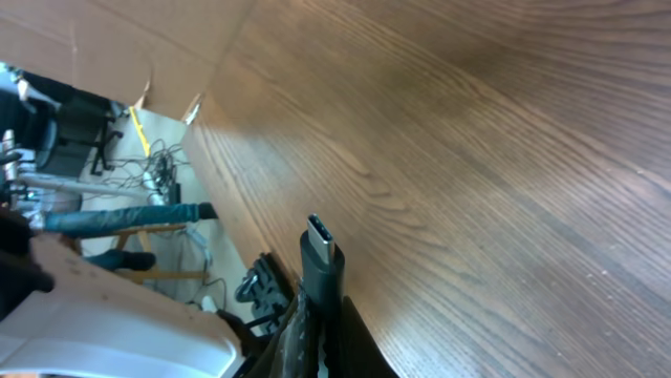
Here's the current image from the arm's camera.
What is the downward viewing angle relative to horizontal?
51°.
